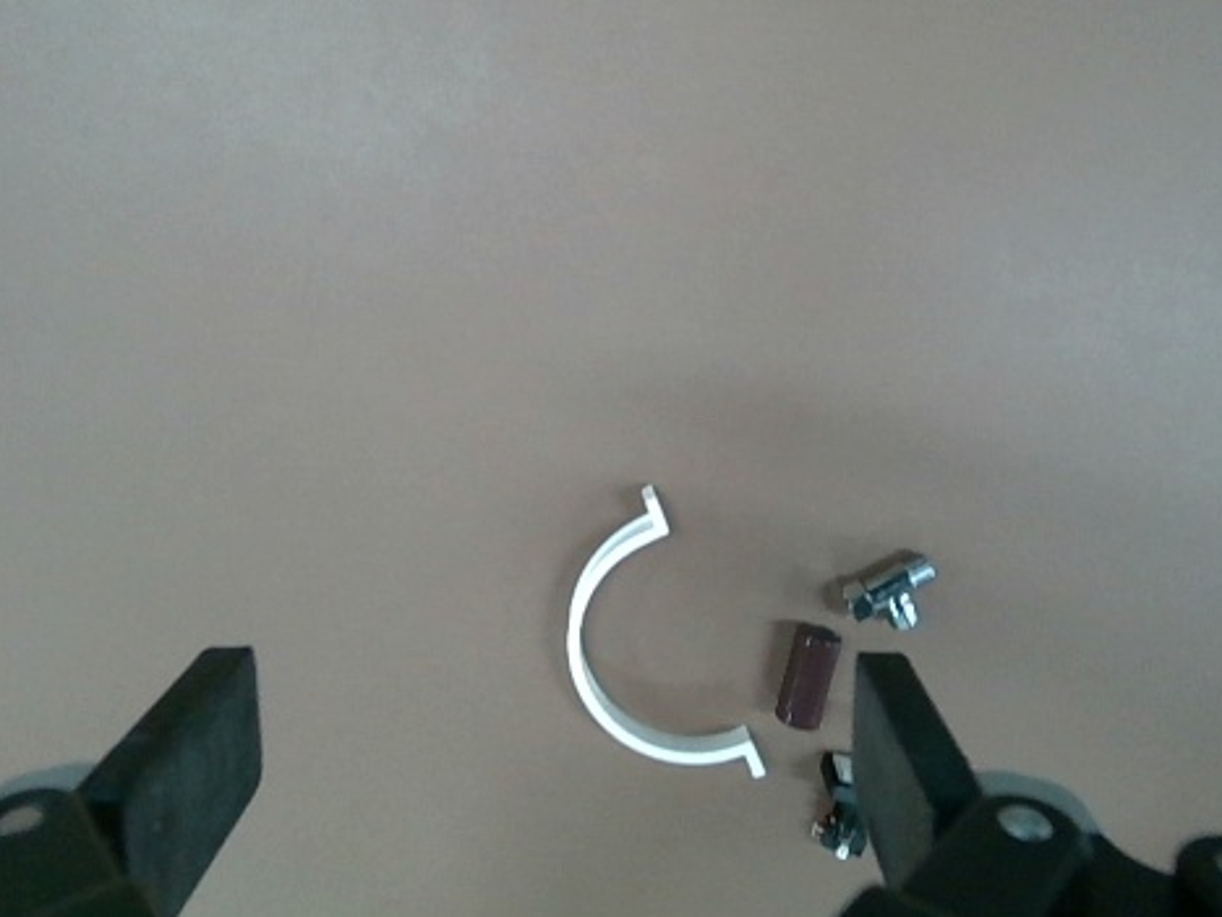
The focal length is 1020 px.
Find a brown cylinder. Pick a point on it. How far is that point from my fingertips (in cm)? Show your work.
Where the fingertips would meet: at (555, 710), depth ≈ 16.4 cm
Brown cylinder: at (815, 649), depth ≈ 64.0 cm
Ahead = object depth − fingertip depth = 64.0 − 16.4 = 47.6 cm
Right of the fingertips ≈ 13.5 cm
Down from the fingertips ≈ 14.1 cm
Distance = √(ahead² + right² + down²) = √(47.6² + 13.5² + 14.1²) = 51.4 cm
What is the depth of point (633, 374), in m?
0.646
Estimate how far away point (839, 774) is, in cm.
65.6
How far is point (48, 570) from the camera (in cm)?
64.4
